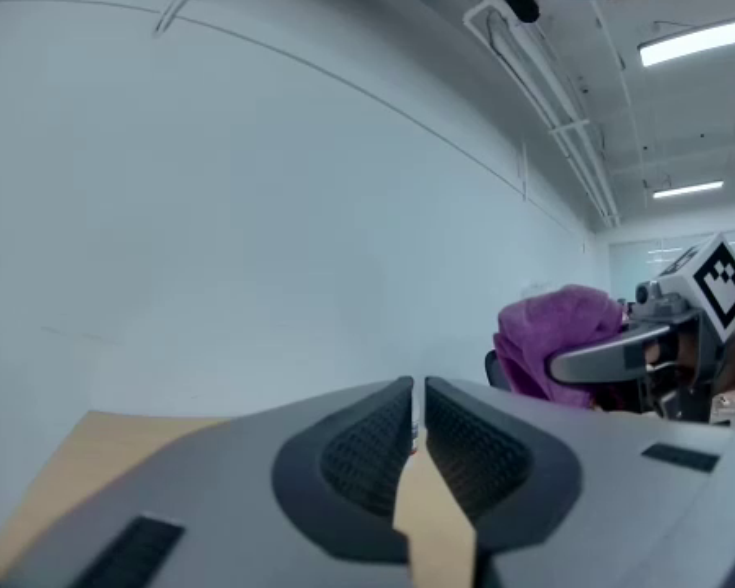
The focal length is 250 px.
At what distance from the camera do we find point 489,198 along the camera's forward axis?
141.2 cm

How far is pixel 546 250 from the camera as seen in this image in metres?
1.89

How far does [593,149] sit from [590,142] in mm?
171

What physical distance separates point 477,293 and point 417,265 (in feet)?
1.62

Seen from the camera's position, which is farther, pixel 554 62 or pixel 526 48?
pixel 554 62

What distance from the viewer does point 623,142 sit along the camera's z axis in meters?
1.76

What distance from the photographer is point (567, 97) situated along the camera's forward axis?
1.05 metres

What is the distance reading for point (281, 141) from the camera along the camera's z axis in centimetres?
80.2

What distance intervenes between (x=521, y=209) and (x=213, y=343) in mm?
2105

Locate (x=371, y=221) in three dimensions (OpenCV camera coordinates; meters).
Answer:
(0.012, -0.303, 1.004)

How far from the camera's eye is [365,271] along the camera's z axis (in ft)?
3.29

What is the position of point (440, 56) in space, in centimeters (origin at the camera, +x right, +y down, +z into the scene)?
(42.3, -157.9, 113.6)

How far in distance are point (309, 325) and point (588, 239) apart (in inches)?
162.34

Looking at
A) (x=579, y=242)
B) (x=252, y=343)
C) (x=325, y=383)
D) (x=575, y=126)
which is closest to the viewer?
(x=252, y=343)

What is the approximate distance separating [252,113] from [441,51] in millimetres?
1407

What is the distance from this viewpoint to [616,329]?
0.475ft

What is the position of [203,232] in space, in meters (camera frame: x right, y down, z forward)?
(-0.530, -0.177, 0.722)

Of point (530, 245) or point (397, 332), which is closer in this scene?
point (397, 332)

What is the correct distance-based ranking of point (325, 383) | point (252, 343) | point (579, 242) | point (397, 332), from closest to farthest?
point (252, 343) < point (325, 383) < point (397, 332) < point (579, 242)

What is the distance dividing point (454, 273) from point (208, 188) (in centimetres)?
116.0

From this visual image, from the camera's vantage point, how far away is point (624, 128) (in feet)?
5.03

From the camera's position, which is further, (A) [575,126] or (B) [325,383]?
(A) [575,126]

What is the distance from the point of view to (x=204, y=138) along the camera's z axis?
2.228 feet
